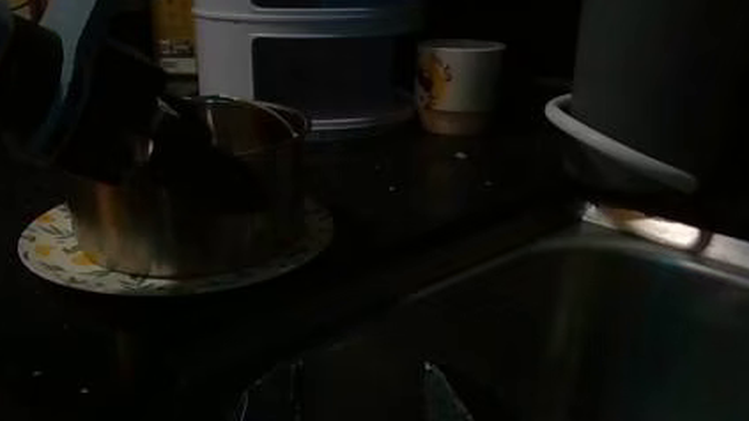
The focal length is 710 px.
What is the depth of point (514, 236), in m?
0.531
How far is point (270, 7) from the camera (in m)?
0.649
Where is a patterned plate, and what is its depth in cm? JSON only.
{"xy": [50, 253], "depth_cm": 41.7}
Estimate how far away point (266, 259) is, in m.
0.406
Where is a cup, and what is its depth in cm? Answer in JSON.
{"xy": [455, 82], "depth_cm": 67.9}
